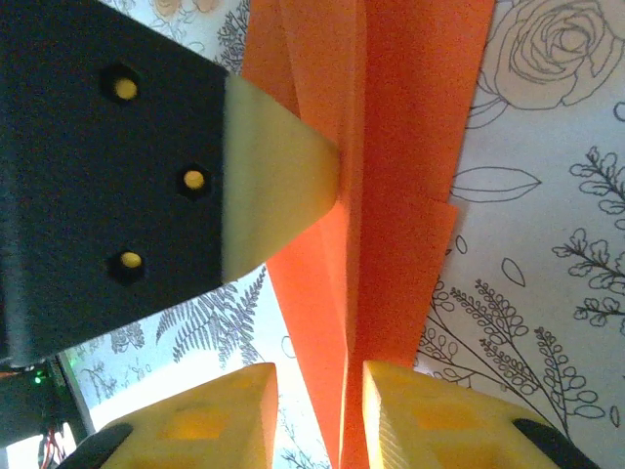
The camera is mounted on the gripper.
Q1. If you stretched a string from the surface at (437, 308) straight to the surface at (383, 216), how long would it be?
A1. 2.8 centimetres

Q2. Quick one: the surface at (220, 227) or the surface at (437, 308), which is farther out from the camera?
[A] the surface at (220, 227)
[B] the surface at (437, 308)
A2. [B] the surface at (437, 308)

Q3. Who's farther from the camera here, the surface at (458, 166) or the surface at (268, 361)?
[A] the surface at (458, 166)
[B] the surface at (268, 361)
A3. [B] the surface at (268, 361)

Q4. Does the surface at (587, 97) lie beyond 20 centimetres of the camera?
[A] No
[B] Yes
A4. [A] No

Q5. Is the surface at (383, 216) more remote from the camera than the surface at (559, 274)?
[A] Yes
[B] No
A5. [A] Yes

